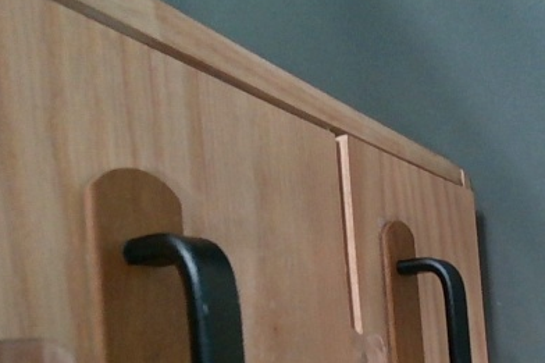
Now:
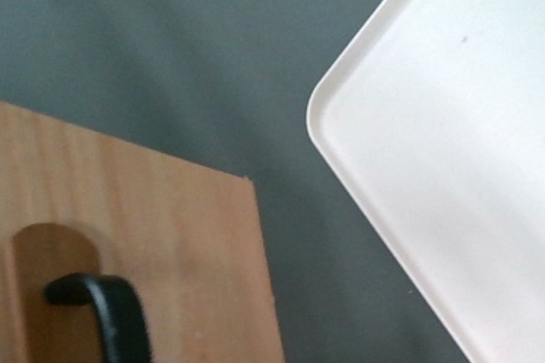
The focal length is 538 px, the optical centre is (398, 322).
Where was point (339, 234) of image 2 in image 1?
out of view
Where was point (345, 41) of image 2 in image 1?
out of view
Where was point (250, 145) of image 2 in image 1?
[510, 11]
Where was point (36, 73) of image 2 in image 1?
out of view
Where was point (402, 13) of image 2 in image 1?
out of view
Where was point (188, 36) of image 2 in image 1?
out of view
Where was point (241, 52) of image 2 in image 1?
out of view
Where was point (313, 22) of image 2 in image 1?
out of view
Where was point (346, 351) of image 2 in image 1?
out of view
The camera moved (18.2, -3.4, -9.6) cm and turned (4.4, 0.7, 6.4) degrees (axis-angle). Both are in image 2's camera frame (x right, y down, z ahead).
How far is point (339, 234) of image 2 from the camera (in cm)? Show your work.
In image 1: out of view, so can't triangulate
Depth ≈ 43.6 cm
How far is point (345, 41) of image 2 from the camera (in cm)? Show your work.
In image 1: out of view, so can't triangulate
Depth ≈ 42.5 cm
